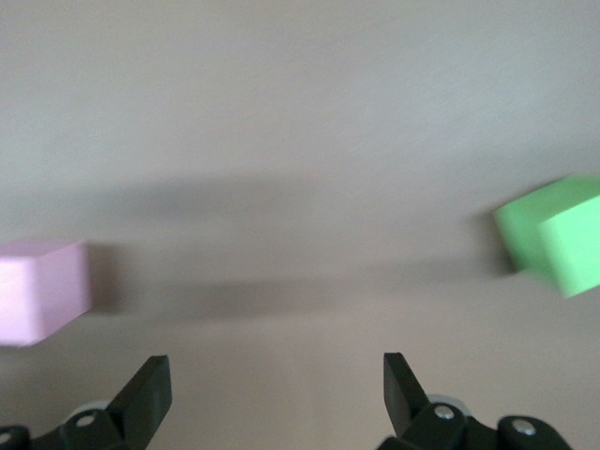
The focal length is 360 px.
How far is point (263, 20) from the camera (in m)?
0.264
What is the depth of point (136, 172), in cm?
29.0
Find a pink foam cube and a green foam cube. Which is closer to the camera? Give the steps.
Pink foam cube: at (42, 289), depth ≈ 26.7 cm
Green foam cube: at (552, 235), depth ≈ 23.5 cm
Comparison: 23.5 < 26.7
Closer to the camera: green foam cube
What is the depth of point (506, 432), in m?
0.094
